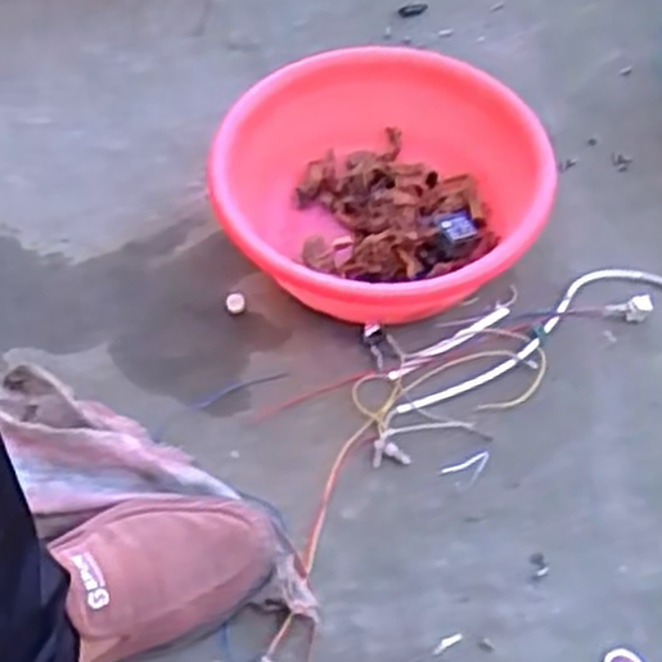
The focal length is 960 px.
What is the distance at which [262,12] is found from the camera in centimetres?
93.7

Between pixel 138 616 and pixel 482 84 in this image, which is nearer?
pixel 138 616

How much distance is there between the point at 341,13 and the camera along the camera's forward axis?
3.062 feet

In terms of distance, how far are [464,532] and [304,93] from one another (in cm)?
37.8

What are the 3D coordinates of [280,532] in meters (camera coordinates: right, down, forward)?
(-0.035, 0.141, 0.676)

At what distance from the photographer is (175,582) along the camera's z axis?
62.5 cm

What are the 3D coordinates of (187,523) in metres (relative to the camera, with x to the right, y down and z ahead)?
(-0.098, 0.131, 0.658)

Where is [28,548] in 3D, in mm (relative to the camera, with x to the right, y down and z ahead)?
(-167, 120, 536)

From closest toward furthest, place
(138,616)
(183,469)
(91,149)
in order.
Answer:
(138,616) < (183,469) < (91,149)

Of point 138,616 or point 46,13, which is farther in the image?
point 46,13

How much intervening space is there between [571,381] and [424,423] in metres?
0.116

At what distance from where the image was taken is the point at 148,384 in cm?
76.2

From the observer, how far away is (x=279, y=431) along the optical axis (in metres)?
0.723

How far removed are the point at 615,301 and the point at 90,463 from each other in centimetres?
41.3

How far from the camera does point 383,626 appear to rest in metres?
0.644

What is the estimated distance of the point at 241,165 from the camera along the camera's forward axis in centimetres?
80.8

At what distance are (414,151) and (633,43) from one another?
0.792ft

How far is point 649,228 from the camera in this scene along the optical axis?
78.7cm

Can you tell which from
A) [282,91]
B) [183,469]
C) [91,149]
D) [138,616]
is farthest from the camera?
[91,149]

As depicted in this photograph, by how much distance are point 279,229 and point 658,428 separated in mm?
340

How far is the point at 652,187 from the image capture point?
31.69 inches

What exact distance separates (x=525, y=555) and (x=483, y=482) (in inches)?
2.27

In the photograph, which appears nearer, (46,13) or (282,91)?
(282,91)
